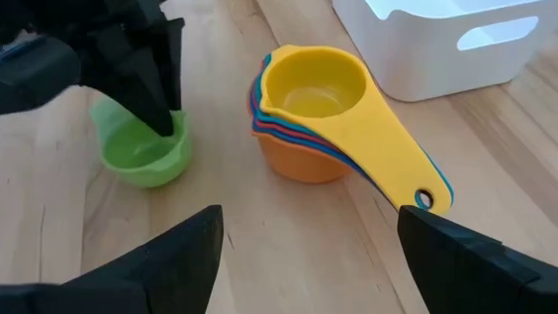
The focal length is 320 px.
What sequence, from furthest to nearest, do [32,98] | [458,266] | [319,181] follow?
1. [319,181]
2. [32,98]
3. [458,266]

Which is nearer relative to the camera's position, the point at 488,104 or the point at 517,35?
the point at 517,35

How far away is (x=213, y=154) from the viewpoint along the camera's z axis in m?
0.259

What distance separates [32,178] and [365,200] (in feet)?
0.862

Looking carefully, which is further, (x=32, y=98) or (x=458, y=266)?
(x=32, y=98)

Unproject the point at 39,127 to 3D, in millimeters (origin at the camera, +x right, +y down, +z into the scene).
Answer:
(-219, -27, 294)

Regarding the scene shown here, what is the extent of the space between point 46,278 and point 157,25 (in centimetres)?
18.5

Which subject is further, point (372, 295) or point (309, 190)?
point (309, 190)

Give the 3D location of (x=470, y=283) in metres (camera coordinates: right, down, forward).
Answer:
(0.044, 0.029, 0.071)

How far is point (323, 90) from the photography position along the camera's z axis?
216mm

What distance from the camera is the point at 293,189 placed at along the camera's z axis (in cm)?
23.4

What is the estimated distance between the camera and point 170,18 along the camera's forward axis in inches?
15.05

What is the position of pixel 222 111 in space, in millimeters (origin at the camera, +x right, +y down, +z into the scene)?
(-50, -40, 286)

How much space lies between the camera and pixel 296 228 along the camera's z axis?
0.709 feet

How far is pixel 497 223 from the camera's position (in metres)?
0.206

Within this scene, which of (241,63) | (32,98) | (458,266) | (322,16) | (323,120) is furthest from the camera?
(322,16)

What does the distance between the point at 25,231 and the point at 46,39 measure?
152mm

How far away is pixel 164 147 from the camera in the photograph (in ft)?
0.833

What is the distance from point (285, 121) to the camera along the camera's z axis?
0.182 meters

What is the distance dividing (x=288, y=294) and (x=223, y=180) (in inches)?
3.78

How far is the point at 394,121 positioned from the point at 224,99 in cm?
16.8

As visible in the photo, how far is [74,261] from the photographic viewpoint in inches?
8.47

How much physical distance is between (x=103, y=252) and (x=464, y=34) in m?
0.289
